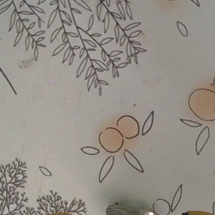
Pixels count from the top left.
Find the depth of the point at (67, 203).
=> 0.132m
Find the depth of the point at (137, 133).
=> 0.125m
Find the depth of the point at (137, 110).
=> 0.125m
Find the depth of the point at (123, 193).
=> 0.128m
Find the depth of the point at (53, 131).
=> 0.130m
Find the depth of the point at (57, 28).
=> 0.127m
